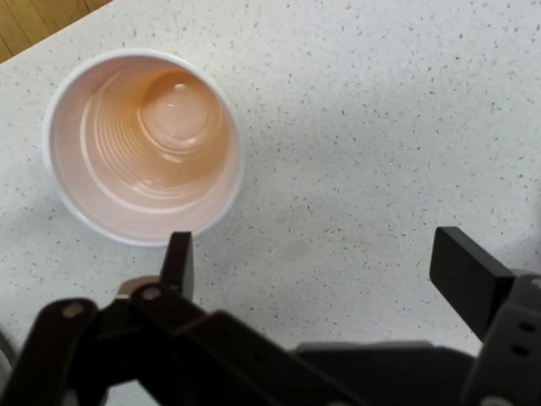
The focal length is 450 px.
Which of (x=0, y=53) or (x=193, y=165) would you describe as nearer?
(x=193, y=165)

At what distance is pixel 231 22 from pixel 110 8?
79mm

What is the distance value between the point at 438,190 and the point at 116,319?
28.3 centimetres

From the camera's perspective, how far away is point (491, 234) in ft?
1.16

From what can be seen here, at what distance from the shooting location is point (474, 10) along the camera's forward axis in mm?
295

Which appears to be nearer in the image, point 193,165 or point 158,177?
point 158,177

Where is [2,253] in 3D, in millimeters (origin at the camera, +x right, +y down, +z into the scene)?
(-214, 41, 339)

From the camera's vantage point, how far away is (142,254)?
13.59 inches

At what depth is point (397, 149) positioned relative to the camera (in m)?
0.33

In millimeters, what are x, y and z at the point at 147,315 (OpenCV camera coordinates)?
(-28, 26, 101)

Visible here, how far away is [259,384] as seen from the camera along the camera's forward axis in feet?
0.25

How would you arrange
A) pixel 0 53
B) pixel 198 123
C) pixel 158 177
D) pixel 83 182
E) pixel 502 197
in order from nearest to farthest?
1. pixel 83 182
2. pixel 158 177
3. pixel 198 123
4. pixel 502 197
5. pixel 0 53

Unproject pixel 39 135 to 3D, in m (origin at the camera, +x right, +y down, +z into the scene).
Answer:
(-0.167, -0.048, 0.307)

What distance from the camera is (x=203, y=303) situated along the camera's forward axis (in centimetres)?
36.4

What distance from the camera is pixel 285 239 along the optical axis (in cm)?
34.7

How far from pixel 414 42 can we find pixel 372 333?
22.8 centimetres

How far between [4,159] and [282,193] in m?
0.21

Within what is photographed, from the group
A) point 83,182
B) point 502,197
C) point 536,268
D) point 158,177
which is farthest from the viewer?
point 536,268

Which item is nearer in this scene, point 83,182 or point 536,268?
point 83,182

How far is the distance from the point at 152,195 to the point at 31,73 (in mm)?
135

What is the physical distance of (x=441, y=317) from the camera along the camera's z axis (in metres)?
0.38

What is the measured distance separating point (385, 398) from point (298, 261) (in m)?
0.27

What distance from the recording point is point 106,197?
0.750 feet
